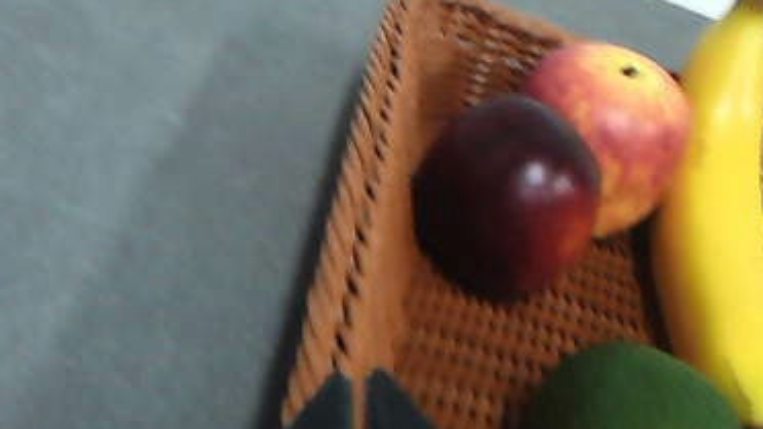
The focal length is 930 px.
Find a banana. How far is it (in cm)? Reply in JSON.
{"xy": [729, 319], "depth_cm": 30.9}
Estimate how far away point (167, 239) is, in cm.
30.6
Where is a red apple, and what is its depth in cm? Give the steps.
Pixel: (624, 103)
Edge pixels: (578, 42), (657, 200)
Size in pixels = √((657 − 578)² + (200 − 42)²) = 177 px
True size ≈ 6.7 cm
Distance from the camera = focal length × true size / size in pixels = 930 × 6.7 / 177 = 35.2 cm
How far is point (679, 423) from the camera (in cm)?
23.0
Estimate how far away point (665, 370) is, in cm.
24.5
